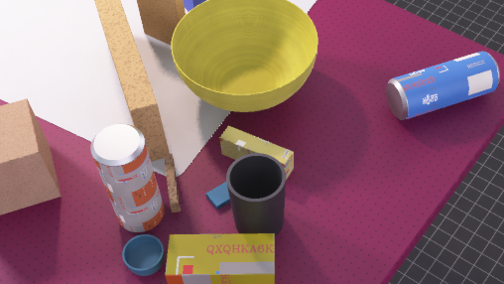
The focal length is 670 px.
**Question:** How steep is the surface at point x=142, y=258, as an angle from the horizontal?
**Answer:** 0 degrees.

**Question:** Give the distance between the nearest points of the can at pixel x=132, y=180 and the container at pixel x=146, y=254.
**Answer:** 1.2 cm.

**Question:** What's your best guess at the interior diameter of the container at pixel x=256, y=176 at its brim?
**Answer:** 5.4 cm.

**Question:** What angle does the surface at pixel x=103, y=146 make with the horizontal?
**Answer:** 0 degrees.

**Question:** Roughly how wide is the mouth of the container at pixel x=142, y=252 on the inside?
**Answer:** 4.0 cm.

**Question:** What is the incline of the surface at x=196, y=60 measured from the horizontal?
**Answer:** 48 degrees.

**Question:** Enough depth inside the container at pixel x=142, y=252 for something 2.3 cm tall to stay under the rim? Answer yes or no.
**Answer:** No.

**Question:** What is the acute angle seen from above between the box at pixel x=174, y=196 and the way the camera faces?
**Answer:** 6 degrees.

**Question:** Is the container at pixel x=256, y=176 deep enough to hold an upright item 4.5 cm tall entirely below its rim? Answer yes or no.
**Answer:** Yes.

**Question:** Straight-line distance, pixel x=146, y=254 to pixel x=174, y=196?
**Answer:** 7.3 cm.

